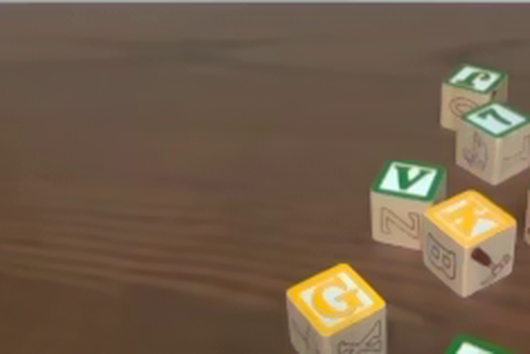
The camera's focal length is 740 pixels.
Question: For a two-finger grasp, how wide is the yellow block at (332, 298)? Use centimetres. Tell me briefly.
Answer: Probably around 2.8cm.

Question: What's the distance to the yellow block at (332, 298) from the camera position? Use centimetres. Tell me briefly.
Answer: 29.0cm, roughly.

